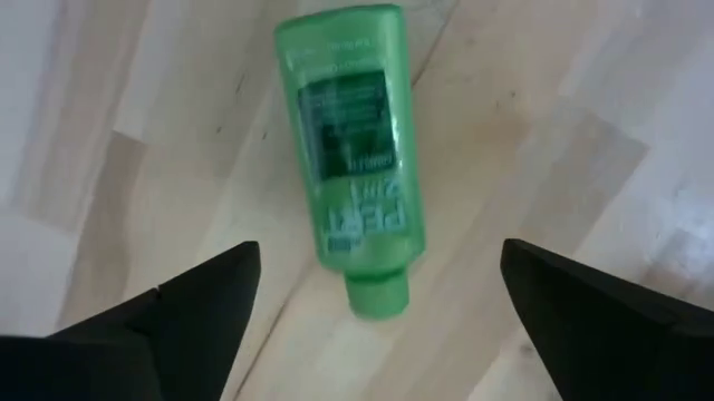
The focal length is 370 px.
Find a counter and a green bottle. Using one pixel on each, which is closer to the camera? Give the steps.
Counter: at (580, 167), depth ≈ 13.3 cm
Green bottle: at (351, 157), depth ≈ 10.6 cm
Comparison: 10.6 < 13.3
Closer: green bottle
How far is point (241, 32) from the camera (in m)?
0.119
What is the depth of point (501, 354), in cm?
15.6
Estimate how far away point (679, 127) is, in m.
0.129
